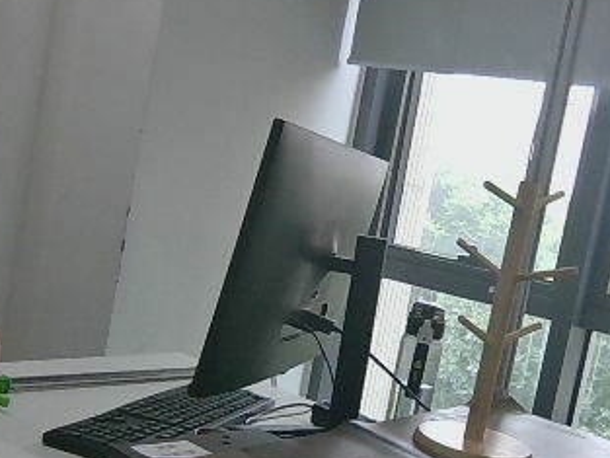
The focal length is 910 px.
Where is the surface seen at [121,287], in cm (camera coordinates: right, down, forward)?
(-48.6, 15.8, 246.0)

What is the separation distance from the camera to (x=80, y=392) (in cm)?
146.5

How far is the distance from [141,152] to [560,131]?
1.329 meters

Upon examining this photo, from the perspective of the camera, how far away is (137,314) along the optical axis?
8.277 ft

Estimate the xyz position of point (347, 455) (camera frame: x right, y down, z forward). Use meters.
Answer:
(0.048, 0.254, 1.005)

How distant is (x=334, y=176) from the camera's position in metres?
1.191

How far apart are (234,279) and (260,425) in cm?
46.2

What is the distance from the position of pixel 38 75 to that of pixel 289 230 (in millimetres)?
1737

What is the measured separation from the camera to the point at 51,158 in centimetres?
260.5

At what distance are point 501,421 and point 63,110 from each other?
1.706 meters

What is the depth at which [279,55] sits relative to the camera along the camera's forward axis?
282.8 cm

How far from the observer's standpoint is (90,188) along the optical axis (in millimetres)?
2519

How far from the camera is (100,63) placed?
2.517 meters

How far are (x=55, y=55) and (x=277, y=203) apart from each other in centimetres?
177.2

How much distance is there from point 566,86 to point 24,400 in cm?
94.3

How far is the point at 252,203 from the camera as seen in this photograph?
98.9cm

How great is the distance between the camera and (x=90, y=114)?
2.532 meters

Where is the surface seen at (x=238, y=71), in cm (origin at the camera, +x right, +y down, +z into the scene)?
(-18.9, -45.6, 269.1)
